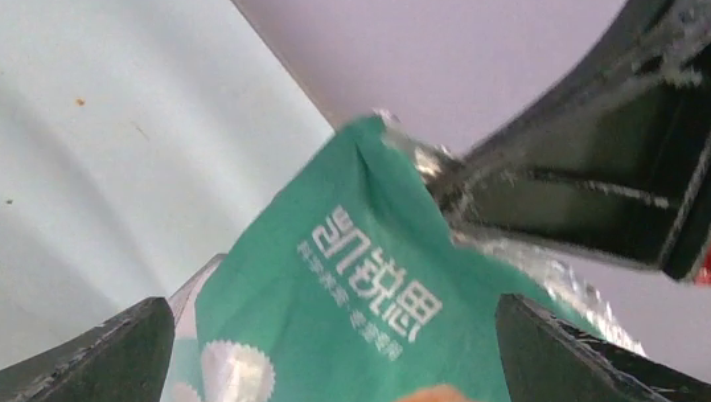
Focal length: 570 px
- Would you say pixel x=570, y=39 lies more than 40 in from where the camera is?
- no
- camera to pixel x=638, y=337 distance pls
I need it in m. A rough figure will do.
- Around 0.75 m.
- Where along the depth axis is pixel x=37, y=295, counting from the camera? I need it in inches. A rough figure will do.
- Depth: 17 in.
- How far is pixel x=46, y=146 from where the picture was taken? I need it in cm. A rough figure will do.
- Somewhere near 49 cm.
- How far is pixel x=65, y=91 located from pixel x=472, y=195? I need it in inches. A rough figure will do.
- Approximately 18 in.
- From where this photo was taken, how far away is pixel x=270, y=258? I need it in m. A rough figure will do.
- 0.23 m from the camera.
